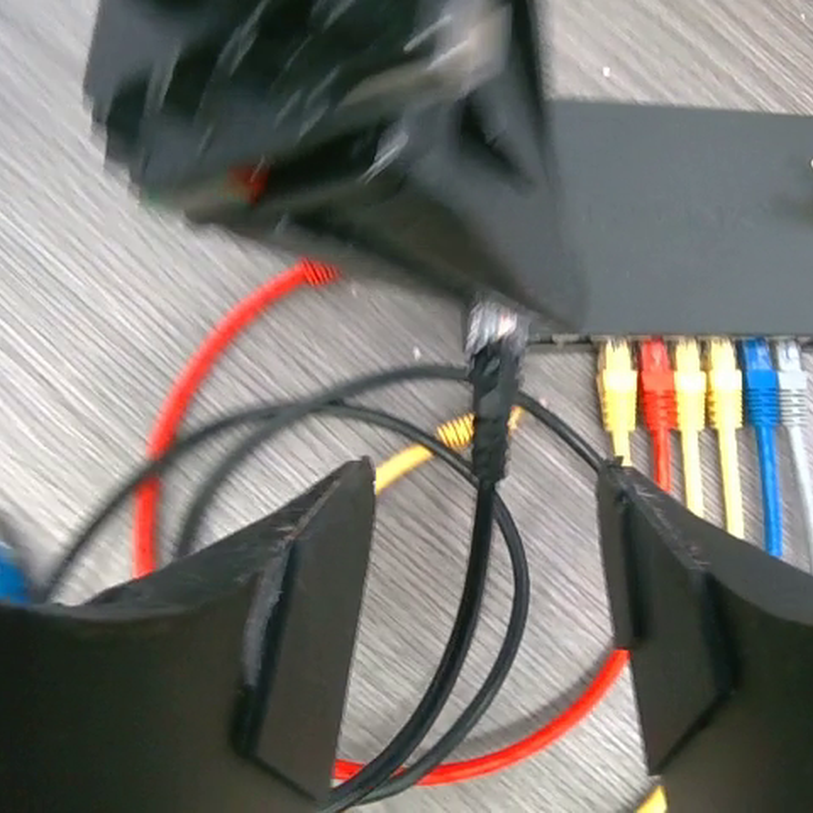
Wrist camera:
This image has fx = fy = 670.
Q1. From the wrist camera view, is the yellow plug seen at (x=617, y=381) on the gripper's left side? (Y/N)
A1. N

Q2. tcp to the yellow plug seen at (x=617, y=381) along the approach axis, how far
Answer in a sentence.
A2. In the pointing direction, the distance still to close between the jaws and the yellow plug seen at (x=617, y=381) is 8.3 cm.

